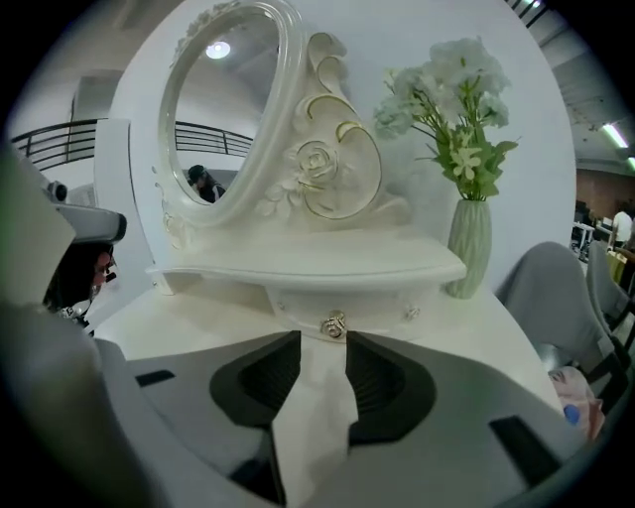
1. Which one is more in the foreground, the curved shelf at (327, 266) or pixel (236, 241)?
the curved shelf at (327, 266)
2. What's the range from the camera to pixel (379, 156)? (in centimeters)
15.8 centimeters
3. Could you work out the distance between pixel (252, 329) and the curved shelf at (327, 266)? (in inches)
6.3 inches
